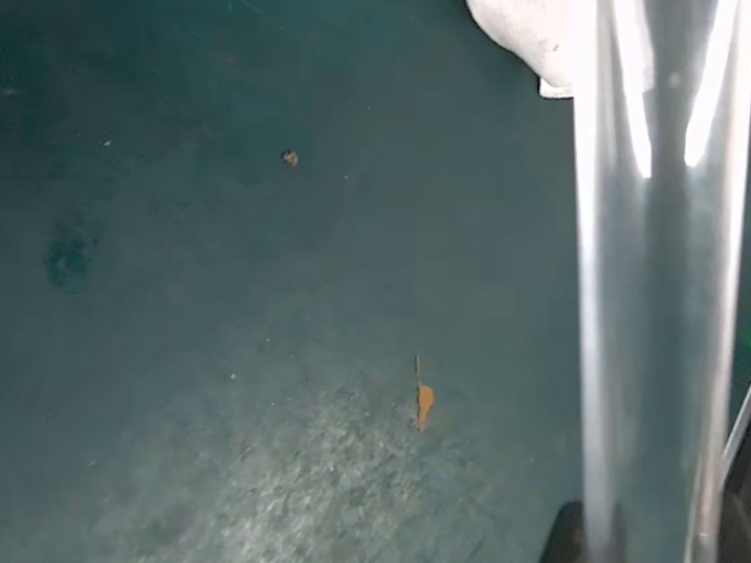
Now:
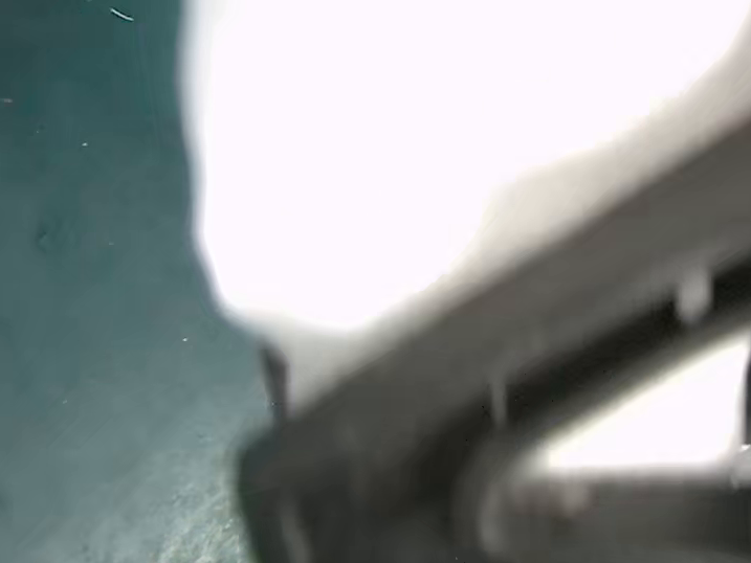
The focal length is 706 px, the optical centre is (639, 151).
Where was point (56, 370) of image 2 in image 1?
[79, 425]
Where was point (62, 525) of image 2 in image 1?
out of view
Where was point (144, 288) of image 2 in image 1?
[182, 316]
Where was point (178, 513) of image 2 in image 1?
out of view
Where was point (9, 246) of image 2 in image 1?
[17, 275]
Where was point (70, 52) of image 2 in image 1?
[85, 28]
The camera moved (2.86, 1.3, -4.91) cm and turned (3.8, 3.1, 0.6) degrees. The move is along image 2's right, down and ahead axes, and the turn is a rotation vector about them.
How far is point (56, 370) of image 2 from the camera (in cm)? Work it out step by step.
Match in image 1: (79, 425)
Lens distortion: small, but non-square pixels can throw off triangulation
Depth by eye ≈ 20.1 cm
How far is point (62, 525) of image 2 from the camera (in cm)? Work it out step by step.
Match in image 1: out of view, so can't triangulate
Depth by eye ≈ 19.6 cm
